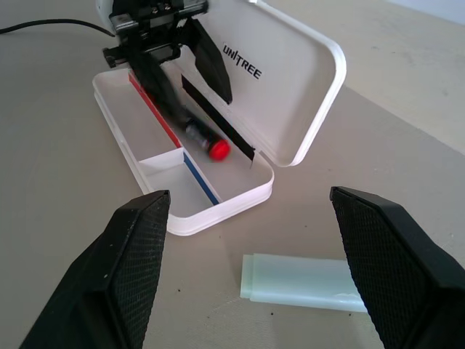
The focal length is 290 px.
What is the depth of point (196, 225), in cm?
17.4
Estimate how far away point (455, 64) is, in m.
0.37
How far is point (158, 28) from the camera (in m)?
0.22
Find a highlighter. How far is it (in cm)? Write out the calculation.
Pixel: (217, 149)
Edge pixels: (185, 122), (227, 156)
Span in pixels = √((227 - 185)² + (156 - 122)²) = 54 px
True span ≈ 4.3 cm
Distance from the camera = focal length × true span / span in pixels = 290 × 4.3 / 54 = 23.1 cm
